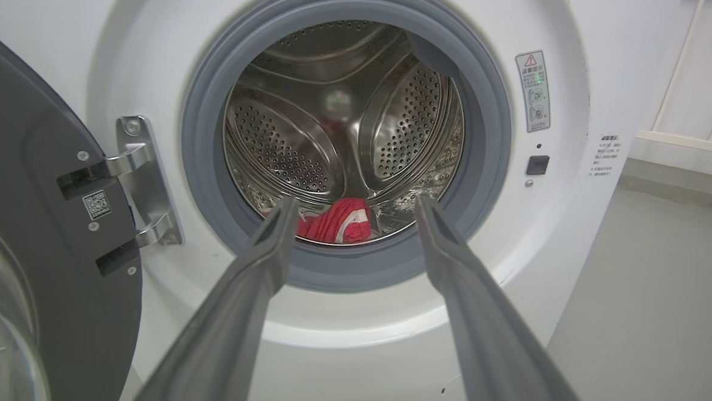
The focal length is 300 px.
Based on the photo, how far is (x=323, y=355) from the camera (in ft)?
1.404

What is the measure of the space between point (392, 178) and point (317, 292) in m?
0.432

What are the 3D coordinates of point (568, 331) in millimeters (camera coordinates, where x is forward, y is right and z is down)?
(680, 492, 303)

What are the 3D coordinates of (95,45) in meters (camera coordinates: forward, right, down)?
(0.228, -0.209, -0.124)

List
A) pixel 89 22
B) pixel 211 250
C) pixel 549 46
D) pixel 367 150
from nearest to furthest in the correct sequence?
pixel 89 22 < pixel 549 46 < pixel 211 250 < pixel 367 150

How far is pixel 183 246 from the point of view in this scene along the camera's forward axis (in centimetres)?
34.7

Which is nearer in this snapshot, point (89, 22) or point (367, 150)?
point (89, 22)

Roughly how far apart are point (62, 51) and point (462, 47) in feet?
1.100

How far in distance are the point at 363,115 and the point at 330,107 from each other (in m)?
0.077

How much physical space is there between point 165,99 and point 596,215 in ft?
1.591

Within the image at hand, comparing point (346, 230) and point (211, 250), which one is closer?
point (211, 250)

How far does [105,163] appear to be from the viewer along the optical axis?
0.821 feet

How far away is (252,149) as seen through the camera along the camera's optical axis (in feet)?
2.305

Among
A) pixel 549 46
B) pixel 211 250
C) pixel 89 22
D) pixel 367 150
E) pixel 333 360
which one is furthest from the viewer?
pixel 367 150

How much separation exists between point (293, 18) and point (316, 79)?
393 mm

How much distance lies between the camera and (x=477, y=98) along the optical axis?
29.0 cm

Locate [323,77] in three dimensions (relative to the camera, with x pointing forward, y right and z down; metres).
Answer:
(0.621, -0.069, -0.261)

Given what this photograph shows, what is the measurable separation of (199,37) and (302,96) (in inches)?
15.73

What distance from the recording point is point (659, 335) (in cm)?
64.7

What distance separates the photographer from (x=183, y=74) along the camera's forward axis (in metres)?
0.261

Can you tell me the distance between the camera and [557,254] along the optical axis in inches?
14.72

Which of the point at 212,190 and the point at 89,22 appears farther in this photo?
the point at 212,190

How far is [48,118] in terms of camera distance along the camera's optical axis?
201 mm
